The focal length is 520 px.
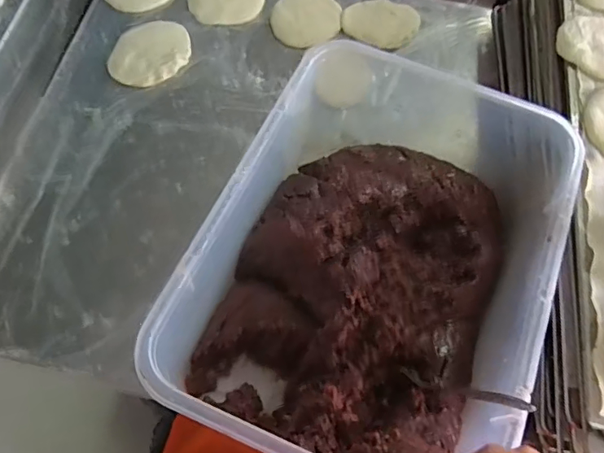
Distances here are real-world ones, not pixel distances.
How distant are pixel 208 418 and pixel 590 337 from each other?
0.303 meters

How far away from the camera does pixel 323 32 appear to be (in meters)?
0.699

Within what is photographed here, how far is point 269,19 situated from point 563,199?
0.444 metres

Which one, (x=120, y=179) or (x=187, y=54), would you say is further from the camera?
(x=187, y=54)

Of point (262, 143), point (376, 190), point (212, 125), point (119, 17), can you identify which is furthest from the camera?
point (119, 17)

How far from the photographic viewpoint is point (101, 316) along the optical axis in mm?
497

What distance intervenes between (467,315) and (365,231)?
0.411 feet

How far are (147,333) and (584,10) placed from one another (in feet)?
1.893

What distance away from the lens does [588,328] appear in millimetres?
421

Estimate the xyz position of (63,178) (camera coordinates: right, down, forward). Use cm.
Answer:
(-26.4, -5.2, 56.6)

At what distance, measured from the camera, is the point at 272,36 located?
695 millimetres

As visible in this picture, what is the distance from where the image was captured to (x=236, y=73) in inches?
26.08

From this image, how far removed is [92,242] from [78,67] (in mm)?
241

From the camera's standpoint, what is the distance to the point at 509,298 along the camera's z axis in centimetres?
47.5

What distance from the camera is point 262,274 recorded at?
49.3cm

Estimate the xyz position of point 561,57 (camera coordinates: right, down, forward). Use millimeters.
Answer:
(271, -176, 573)

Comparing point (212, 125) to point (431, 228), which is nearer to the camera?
point (431, 228)

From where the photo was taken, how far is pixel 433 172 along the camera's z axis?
56.3 cm

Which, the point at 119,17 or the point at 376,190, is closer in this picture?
the point at 376,190

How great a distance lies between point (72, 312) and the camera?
0.493 m

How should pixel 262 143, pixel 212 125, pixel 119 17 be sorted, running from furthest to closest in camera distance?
1. pixel 119 17
2. pixel 212 125
3. pixel 262 143

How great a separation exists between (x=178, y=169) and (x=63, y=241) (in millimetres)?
146

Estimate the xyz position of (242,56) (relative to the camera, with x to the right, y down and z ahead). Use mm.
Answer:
(-78, -216, 675)
